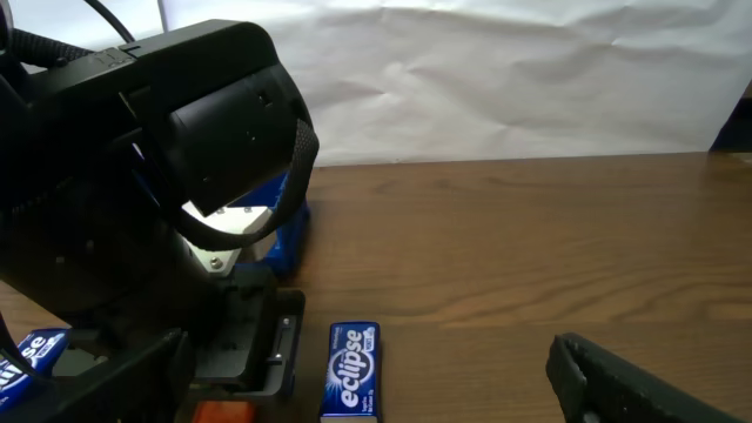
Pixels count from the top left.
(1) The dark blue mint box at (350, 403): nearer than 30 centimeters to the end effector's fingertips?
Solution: yep
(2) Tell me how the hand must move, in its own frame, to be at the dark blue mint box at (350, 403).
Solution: left by 1.6 centimeters, down by 14.6 centimeters, forward by 8.3 centimeters
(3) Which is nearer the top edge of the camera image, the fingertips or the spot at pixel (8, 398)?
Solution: the fingertips
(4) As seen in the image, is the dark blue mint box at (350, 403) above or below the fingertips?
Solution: below
